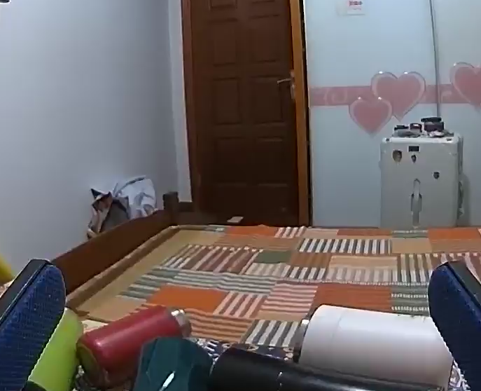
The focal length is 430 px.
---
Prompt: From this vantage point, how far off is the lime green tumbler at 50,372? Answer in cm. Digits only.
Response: 34.5

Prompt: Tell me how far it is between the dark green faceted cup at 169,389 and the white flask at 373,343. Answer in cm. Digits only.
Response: 17.3

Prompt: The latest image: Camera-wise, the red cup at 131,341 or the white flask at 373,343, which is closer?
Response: white flask

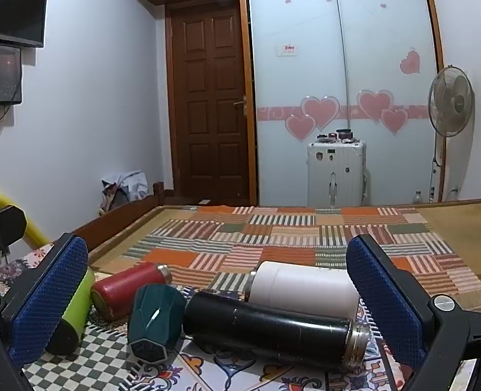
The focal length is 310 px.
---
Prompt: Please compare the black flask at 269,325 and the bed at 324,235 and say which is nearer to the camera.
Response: black flask

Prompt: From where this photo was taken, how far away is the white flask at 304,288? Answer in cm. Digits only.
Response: 35.2

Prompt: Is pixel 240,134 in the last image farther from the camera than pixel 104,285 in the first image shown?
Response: yes

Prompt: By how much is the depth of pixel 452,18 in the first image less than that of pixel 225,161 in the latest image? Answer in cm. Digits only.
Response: 105.9

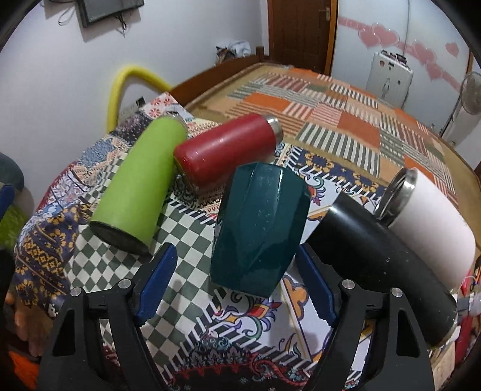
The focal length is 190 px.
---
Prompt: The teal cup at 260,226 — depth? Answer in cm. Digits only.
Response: 11.4

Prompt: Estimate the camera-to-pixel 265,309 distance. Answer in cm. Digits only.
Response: 13.6

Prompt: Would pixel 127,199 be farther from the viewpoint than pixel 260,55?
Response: no

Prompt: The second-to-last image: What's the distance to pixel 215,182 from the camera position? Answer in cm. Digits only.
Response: 302.8

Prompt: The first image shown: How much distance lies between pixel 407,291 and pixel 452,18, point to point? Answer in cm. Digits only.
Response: 161.1

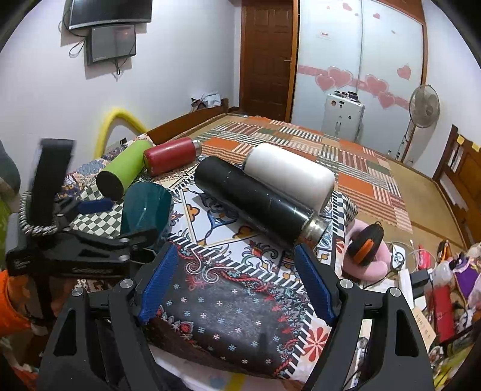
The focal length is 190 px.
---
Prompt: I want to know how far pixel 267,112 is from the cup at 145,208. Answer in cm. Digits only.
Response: 281.5

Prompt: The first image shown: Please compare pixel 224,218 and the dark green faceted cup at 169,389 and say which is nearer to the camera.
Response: dark green faceted cup at 169,389

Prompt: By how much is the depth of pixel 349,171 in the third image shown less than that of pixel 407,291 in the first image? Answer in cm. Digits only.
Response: 75.1

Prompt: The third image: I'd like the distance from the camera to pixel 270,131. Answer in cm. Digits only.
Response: 19.5

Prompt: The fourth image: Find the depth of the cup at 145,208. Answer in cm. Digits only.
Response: 19.7

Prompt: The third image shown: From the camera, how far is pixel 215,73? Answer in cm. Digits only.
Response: 74.9

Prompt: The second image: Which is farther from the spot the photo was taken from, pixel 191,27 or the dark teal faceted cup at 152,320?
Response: pixel 191,27

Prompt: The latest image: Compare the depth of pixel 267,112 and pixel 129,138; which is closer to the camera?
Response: pixel 129,138

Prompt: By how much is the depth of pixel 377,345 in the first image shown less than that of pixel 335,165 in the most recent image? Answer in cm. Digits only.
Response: 46.8

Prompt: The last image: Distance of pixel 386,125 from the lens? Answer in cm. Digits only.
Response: 140.7

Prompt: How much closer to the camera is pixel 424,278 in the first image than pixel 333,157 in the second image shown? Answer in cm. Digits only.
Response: 79.7

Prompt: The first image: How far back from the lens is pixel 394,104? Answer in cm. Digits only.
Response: 210.7

